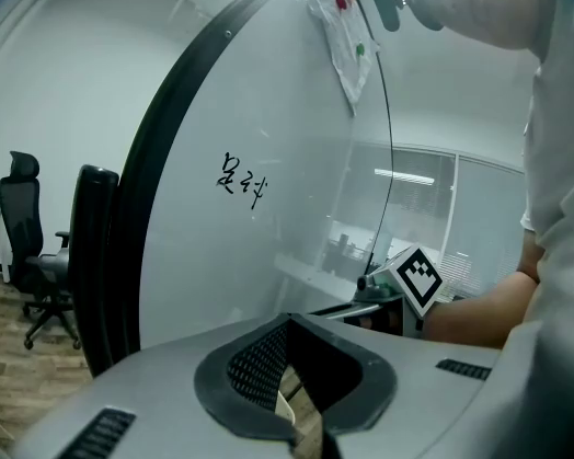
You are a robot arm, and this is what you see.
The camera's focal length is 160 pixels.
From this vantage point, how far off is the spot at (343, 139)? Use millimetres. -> 249 mm.
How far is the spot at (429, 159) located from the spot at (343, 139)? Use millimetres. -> 1937 mm.
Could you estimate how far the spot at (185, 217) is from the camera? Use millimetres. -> 96 mm.
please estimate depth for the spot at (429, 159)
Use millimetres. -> 1383 mm.
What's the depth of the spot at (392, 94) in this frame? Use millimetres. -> 1641 mm.
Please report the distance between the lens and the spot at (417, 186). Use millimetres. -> 1458 mm.
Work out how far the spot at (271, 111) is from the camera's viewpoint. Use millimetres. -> 124 mm.
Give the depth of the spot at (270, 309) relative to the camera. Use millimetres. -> 207 mm.
